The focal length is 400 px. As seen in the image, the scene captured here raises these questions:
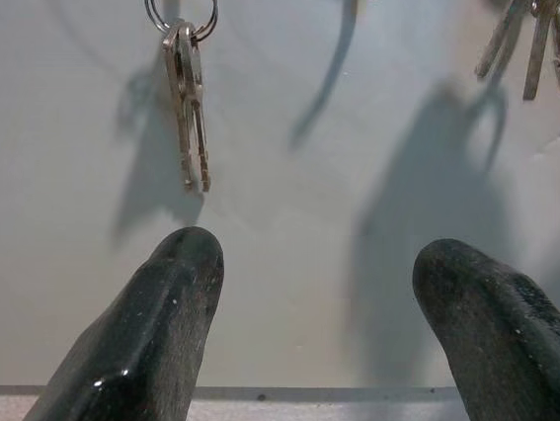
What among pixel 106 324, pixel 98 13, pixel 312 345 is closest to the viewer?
pixel 106 324

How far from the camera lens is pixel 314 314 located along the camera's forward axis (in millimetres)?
177

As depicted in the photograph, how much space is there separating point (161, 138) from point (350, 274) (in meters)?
0.094

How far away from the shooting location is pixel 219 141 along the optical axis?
0.154m

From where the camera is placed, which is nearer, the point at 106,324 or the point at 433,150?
the point at 106,324

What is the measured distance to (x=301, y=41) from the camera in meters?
0.145

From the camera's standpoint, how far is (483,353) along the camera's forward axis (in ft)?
0.237

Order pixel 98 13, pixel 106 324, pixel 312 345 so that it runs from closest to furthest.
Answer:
pixel 106 324, pixel 98 13, pixel 312 345

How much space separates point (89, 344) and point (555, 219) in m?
0.181

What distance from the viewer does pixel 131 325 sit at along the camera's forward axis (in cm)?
6.4

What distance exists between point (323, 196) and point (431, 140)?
4.7 cm

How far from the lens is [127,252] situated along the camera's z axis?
165mm

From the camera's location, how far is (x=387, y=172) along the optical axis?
0.524ft

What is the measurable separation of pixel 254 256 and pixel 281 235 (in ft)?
0.047

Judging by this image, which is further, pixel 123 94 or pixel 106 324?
pixel 123 94

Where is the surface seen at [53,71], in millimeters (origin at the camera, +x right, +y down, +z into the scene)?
(-80, -49, 145)

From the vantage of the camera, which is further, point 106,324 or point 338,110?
point 338,110

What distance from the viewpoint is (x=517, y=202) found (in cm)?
16.5

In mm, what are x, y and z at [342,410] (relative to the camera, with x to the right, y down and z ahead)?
(31, 98, 195)

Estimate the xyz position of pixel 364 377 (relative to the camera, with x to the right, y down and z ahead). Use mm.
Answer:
(40, 79, 189)

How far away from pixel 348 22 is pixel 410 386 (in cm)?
16.5

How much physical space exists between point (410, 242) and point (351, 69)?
7.4 centimetres

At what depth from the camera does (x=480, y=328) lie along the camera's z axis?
0.073m
